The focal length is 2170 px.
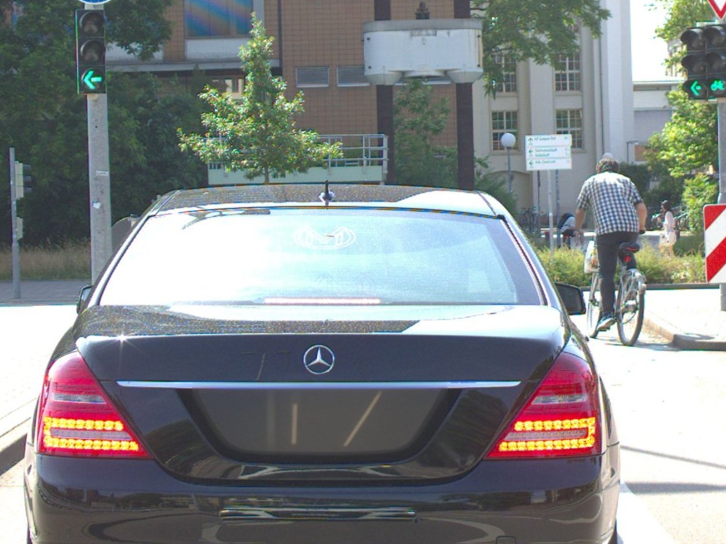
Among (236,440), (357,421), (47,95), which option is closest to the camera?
(236,440)

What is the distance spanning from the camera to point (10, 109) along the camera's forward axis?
213 ft

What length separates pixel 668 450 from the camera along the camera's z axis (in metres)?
12.9

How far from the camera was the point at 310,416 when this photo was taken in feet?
19.9

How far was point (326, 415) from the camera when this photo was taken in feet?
19.8

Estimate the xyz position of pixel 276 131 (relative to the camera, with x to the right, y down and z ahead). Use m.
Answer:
(-1.91, -3.11, 48.18)

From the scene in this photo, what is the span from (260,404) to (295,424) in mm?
129

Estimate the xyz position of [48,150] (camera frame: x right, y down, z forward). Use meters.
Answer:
(-8.74, -3.36, 60.46)

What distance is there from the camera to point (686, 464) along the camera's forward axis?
12146 mm

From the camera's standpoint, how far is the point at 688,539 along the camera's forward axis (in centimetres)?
965

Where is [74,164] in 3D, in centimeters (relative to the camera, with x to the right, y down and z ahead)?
(-799, -297, 6027)

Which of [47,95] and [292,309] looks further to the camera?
[47,95]

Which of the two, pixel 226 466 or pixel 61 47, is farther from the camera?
pixel 61 47

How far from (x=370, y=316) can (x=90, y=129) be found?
2154 inches

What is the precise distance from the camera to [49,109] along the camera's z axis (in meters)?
59.6

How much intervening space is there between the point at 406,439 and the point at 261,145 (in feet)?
142

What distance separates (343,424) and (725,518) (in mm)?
4654

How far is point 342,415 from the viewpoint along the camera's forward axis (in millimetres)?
6037

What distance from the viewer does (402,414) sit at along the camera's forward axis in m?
6.08

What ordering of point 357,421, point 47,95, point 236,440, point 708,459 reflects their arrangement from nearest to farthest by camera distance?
1. point 236,440
2. point 357,421
3. point 708,459
4. point 47,95

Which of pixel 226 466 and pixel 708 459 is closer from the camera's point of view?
pixel 226 466

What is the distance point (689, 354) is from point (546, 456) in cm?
1423

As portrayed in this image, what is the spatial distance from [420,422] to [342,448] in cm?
24
